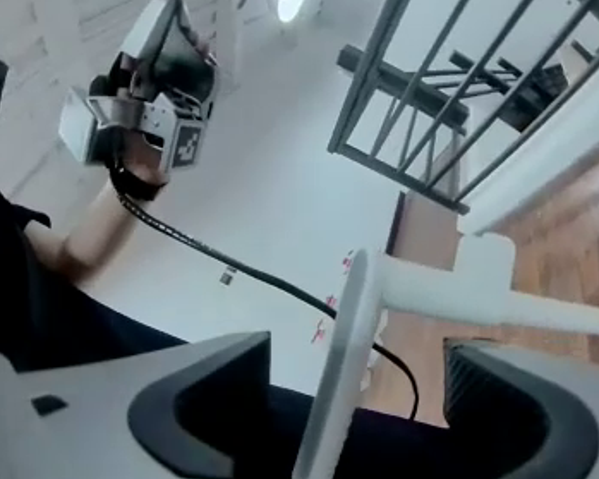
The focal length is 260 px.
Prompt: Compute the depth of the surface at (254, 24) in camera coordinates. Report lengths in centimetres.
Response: 297.1 cm

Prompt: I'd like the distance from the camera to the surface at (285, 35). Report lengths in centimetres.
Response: 373.1 cm

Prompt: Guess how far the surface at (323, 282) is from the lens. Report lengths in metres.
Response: 2.355 m

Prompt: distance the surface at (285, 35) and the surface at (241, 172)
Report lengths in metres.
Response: 3.004 m

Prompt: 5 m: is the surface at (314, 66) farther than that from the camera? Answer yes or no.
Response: no

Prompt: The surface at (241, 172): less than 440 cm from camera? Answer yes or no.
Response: yes

